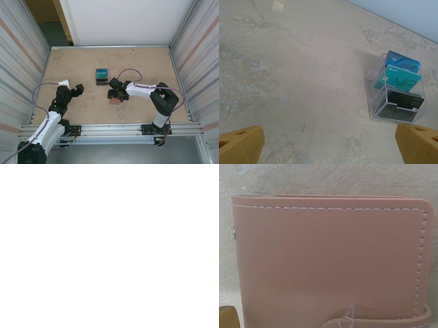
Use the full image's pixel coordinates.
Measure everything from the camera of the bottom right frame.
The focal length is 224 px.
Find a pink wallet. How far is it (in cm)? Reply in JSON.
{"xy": [332, 272], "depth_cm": 7.7}
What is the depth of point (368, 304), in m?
0.078
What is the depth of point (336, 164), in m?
0.092
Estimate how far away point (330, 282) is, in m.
0.078
